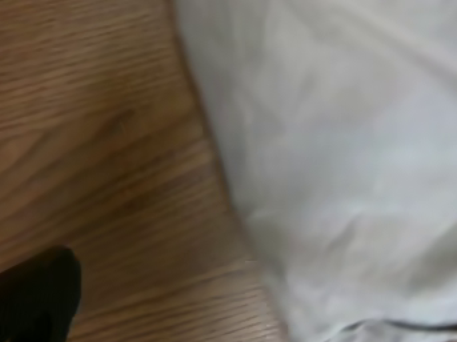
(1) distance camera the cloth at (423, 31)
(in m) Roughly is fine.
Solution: About 0.30 metres from the camera.
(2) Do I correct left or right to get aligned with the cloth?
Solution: Right.
